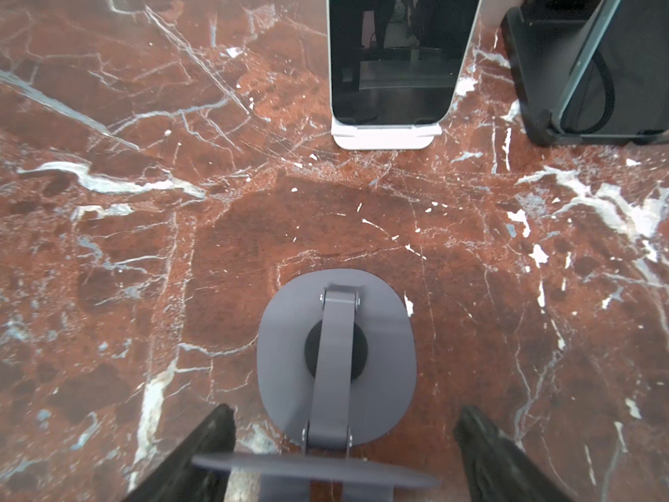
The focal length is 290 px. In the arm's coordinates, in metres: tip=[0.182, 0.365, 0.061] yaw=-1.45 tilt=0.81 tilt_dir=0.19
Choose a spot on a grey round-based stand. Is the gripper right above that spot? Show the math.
Grey round-based stand: pixel (335, 355)
Spot straight below the gripper: (343, 408)
Gap right in the picture ≈ -0.004 m
Gap up in the picture ≈ 0.019 m
Picture right, in the arm's axes = (cos(yaw), sin(yaw)) = (cos(-1.45), sin(-1.45)) = (0.121, -0.993)
Picture up, in the arm's axes = (-sin(yaw), cos(yaw)) = (0.993, 0.121)
Move = gap right × picture right + gap up × picture up = -0.004 × (0.121, -0.993) + 0.019 × (0.993, 0.121) = (0.018, 0.006) m
Target = tip + move = (0.182, 0.365) + (0.018, 0.006) = (0.200, 0.371) m
Distance to move = √(0.018² + 0.006²) = 0.019 m
Lined up (within 0.02 m)? 0.019 < 0.02, so yes
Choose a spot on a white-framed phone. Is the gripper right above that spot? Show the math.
White-framed phone: pixel (395, 61)
Spot straight below the gripper: (343, 408)
Gap right in the picture ≈ 0.029 m
Gap up in the picture ≈ 0.155 m
Picture right, in the arm's axes = (cos(yaw), sin(yaw)) = (cos(-1.45), sin(-1.45)) = (0.121, -0.993)
Picture up, in the arm's axes = (-sin(yaw), cos(yaw)) = (0.993, 0.121)
Move = gap right × picture right + gap up × picture up = 0.029 × (0.121, -0.993) + 0.155 × (0.993, 0.121) = (0.157, -0.010) m
Target = tip + move = (0.182, 0.365) + (0.157, -0.010) = (0.339, 0.355) m
Distance to move = √(0.157² + (-0.010)²) = 0.157 m
Lined up (within 0.02 m)? 0.157 ≥ 0.02, so no
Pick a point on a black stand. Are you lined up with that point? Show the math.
Black stand: pixel (531, 74)
Spot straight below the gripper: (343, 408)
Gap right in the picture ≈ 0.132 m
Gap up in the picture ≈ 0.196 m
Picture right, in the arm's axes = (cos(yaw), sin(yaw)) = (cos(-1.45), sin(-1.45)) = (0.121, -0.993)
Picture up, in the arm's axes = (-sin(yaw), cos(yaw)) = (0.993, 0.121)
Move = gap right × picture right + gap up × picture up = 0.132 × (0.121, -0.993) + 0.196 × (0.993, 0.121) = (0.211, -0.107) m
Target = tip + move = (0.182, 0.365) + (0.211, -0.107) = (0.393, 0.258) m
Distance to move = √(0.211² + (-0.107)²) = 0.237 m
Lined up (within 0.02 m)? 0.237 ≥ 0.02, so no
